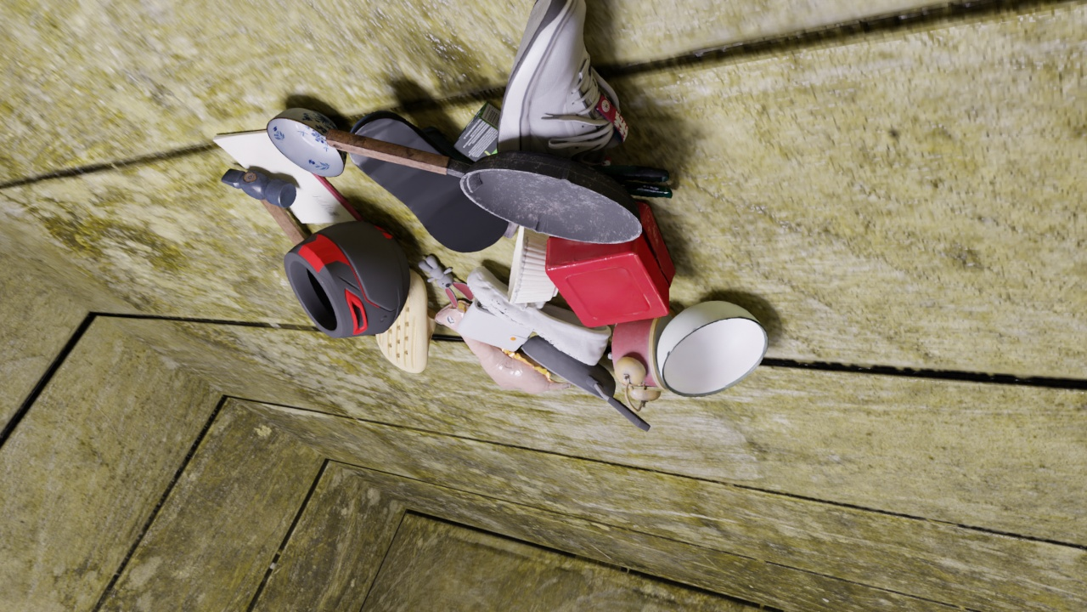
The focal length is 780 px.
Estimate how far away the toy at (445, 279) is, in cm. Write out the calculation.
Opposite edges: (424, 257), (469, 306)
Physical size across the view ≈ 11.1 cm
Size in pixels = √((469 - 424)² + (306 - 257)²) = 67 px
Distance = focal length × physical size / size in pixels = 780 × 11.1 / 67 = 129.2 cm
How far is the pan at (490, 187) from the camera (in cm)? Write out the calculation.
Opposite edges: (324, 134), (642, 225)
Physical size across the view ≈ 35.7 cm
Size in pixels = √((642 - 324)² + (225 - 134)²) = 331 px
Distance = focal length × physical size / size in pixels = 780 × 35.7 / 331 = 84.1 cm
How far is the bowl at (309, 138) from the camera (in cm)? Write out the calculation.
Opposite edges: (271, 119), (342, 172)
Physical size across the view ≈ 11.9 cm
Size in pixels = √((342 - 271)² + (172 - 119)²) = 89 px
Distance = focal length × physical size / size in pixels = 780 × 11.9 / 89 = 104.3 cm
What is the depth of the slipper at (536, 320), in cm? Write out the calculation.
Opposite edges: (466, 281), (605, 350)
Physical size across the view ≈ 24.4 cm
Size in pixels = √((605 - 466)² + (350 - 281)²) = 155 px
Distance = focal length × physical size / size in pixels = 780 × 24.4 / 155 = 122.8 cm
